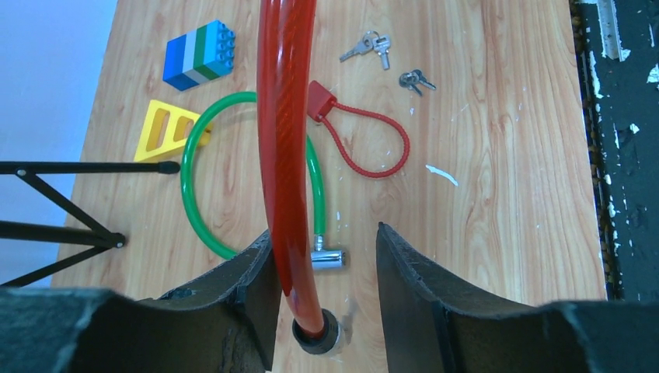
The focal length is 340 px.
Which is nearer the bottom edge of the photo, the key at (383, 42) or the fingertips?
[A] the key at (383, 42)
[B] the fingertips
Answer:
B
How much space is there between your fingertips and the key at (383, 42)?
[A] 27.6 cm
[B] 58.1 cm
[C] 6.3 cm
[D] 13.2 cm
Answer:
A
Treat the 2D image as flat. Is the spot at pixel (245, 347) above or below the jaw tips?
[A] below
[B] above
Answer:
A
